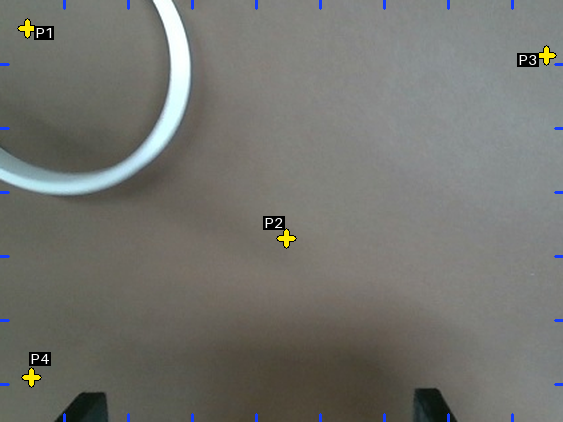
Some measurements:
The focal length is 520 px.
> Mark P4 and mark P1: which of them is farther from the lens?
mark P4
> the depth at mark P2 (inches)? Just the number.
14.3
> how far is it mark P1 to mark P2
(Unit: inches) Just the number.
8.4
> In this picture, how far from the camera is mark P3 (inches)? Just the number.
13.2
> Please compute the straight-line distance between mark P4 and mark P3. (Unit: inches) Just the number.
16.9
